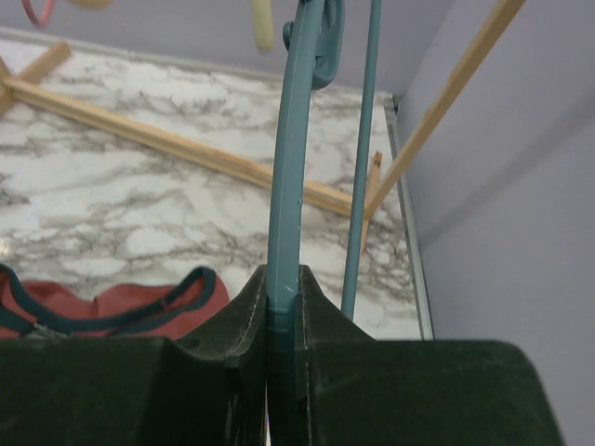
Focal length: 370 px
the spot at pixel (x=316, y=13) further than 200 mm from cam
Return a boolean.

false

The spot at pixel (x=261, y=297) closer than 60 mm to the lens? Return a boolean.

false

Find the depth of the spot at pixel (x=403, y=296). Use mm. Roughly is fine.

539 mm

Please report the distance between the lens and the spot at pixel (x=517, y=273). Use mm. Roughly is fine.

431 mm

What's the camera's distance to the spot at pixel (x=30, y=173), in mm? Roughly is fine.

524 mm

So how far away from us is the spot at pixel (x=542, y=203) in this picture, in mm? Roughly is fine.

410 mm

